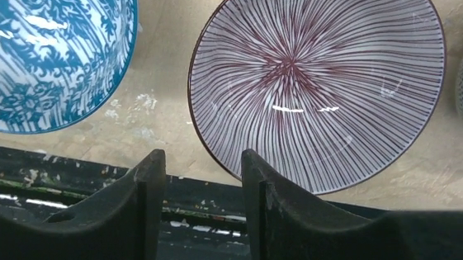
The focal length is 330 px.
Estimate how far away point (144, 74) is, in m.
0.202
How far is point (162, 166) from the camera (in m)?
0.136
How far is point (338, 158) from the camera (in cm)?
17.1
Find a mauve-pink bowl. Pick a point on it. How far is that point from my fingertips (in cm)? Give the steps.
Where the fingertips would meet: at (202, 156), depth: about 15.0 cm
Mauve-pink bowl: at (315, 68), depth: about 18.5 cm
Forward = object depth - fingertip depth = 18.5 - 15.0 = 3.5 cm
Right of the fingertips: about 6.4 cm
Down from the fingertips: about -4.6 cm
Distance = sqrt(forward^2 + right^2 + down^2) = sqrt(3.5^2 + 6.4^2 + (-4.6)^2) = 8.6 cm
